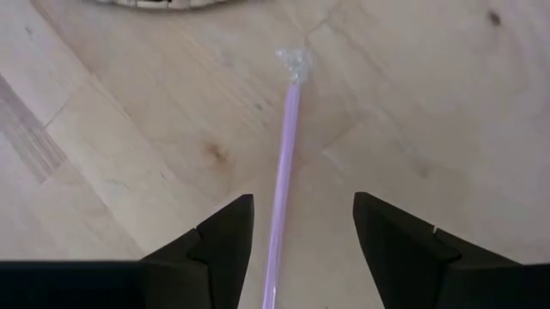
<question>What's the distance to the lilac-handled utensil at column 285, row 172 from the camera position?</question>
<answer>~135mm</answer>
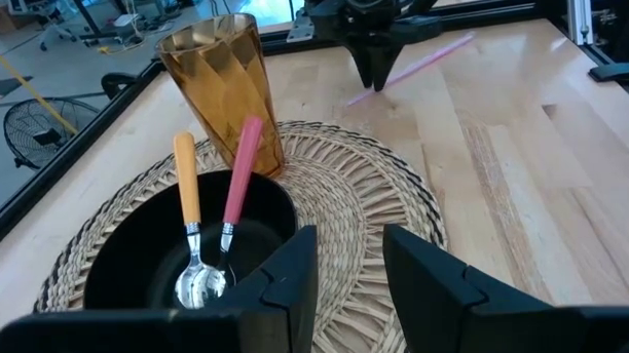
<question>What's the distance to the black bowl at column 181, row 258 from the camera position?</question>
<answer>~304mm</answer>
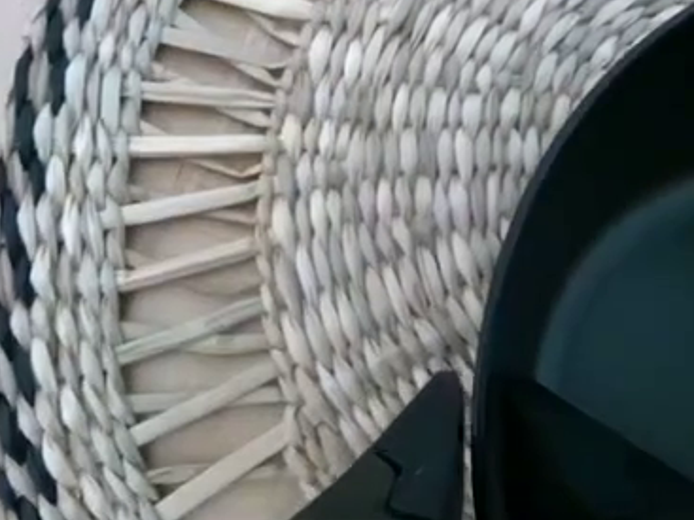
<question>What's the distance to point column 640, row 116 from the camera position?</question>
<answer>~108mm</answer>
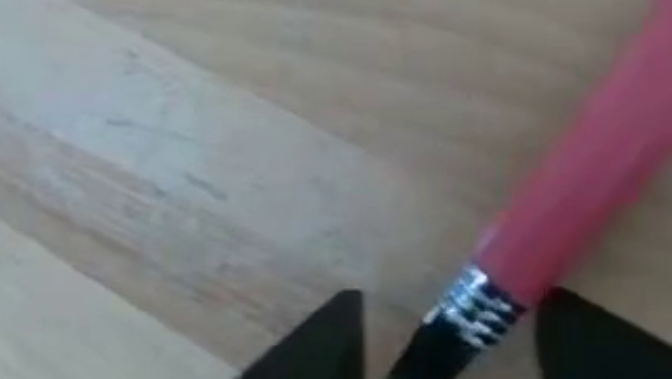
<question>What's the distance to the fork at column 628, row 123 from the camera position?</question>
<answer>~90mm</answer>
